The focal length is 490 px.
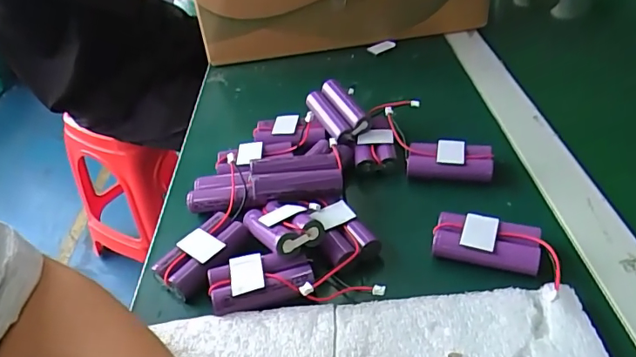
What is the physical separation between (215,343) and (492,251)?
17.9cm

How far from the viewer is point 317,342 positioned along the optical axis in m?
0.28

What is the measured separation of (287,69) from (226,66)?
7.6 centimetres

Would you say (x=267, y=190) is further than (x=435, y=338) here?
Yes

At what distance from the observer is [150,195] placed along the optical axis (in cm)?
116.2

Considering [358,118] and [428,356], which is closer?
[428,356]

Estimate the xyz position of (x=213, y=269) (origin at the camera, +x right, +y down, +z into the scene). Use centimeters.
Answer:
(-6.9, 6.0, 32.4)

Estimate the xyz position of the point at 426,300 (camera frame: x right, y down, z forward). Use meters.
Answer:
(0.065, 0.073, 0.292)

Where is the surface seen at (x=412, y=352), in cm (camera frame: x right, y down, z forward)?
(5.2, 9.5, 26.7)

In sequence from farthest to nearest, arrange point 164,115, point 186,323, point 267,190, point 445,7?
point 164,115 > point 445,7 > point 267,190 > point 186,323

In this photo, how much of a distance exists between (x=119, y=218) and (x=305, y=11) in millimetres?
1078

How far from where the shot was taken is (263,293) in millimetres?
305

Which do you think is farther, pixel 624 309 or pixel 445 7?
pixel 445 7

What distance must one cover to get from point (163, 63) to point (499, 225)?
67.3 centimetres

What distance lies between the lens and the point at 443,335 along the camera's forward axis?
27.3 cm

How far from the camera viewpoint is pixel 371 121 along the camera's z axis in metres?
0.42

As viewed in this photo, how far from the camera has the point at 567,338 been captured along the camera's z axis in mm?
260

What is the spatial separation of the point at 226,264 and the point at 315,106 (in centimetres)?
18.5

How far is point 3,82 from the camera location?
215.7 centimetres

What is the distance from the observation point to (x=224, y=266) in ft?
1.06

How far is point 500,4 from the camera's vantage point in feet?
2.69

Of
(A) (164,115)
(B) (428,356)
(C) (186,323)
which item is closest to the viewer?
(B) (428,356)
